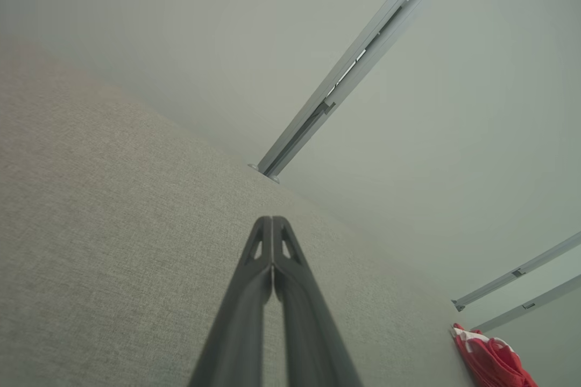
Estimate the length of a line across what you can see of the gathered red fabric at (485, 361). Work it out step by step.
Real size ≈ 7.4 cm
Edges: (472, 370), (509, 346)
Size in the image = sqrt((509 - 472)^2 + (370 - 346)^2) = 44 px
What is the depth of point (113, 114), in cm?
32.5
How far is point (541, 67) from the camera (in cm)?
61.0
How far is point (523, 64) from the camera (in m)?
0.61
